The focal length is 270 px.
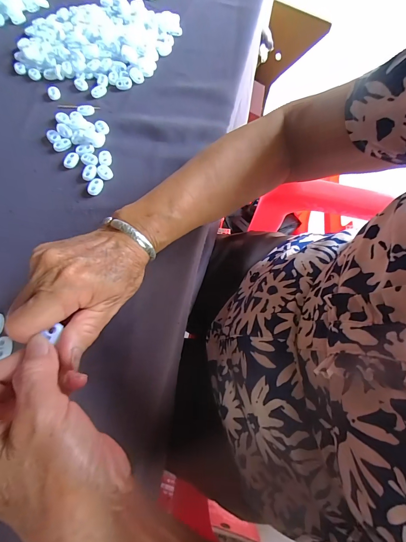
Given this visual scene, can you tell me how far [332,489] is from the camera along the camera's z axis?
0.209 meters

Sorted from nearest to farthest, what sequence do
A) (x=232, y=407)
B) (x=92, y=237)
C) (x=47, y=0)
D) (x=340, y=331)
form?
(x=340, y=331) < (x=92, y=237) < (x=232, y=407) < (x=47, y=0)

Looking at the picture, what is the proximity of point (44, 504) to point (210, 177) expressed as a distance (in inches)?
10.22

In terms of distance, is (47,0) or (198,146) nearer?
(198,146)

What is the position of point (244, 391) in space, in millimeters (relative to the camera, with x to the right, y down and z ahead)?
(39, 113, 256)

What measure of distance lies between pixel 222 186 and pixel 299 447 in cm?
24.1

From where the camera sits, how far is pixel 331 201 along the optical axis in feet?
1.186

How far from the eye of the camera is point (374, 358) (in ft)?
0.522

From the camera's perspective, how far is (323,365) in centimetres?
17.6

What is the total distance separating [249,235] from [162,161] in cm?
16.2

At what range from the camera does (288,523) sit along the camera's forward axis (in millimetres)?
245

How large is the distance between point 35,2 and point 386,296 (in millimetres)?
691

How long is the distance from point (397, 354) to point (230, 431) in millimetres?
181

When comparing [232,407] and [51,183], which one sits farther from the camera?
[51,183]

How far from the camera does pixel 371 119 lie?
21.7 centimetres

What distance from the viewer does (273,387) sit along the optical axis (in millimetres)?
235

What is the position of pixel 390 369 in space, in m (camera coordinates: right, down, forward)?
(0.103, 0.054, 0.150)

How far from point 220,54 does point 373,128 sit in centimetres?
31.6

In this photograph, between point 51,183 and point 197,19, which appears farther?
point 197,19

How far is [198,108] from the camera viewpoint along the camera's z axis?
38.2 centimetres

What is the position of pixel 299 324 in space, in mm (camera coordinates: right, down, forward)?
(84, 46, 238)

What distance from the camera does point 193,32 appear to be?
437 mm

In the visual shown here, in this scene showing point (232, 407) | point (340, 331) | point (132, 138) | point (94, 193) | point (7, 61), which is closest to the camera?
point (340, 331)
